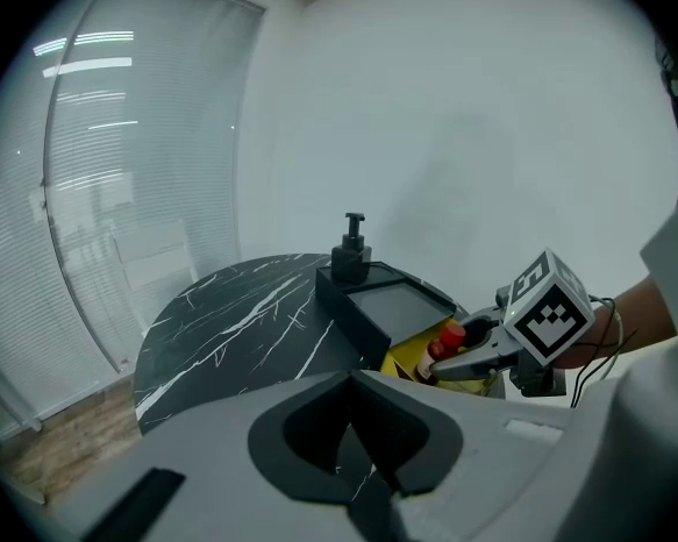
farther target (the bottle seen at (449, 336), the spot at (409, 170))	The spot at (409, 170)
farther target (the spot at (256, 127), the spot at (385, 140))	The spot at (256, 127)
farther target (the spot at (264, 163), the spot at (389, 221))	The spot at (264, 163)
